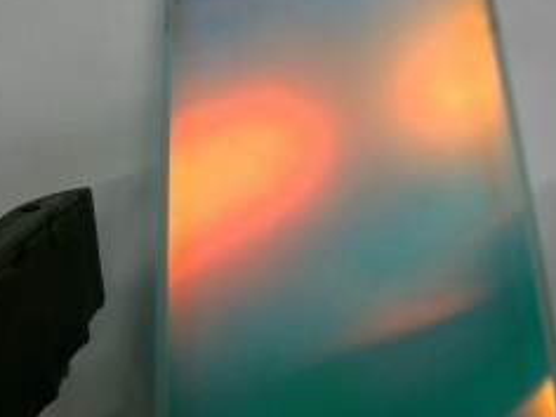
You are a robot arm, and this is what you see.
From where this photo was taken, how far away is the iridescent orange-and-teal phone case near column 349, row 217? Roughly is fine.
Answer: 0.11 meters
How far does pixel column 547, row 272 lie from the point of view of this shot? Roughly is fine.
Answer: 0.10 meters
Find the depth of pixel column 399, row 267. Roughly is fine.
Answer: 0.10 meters
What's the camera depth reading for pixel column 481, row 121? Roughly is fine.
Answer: 0.11 meters
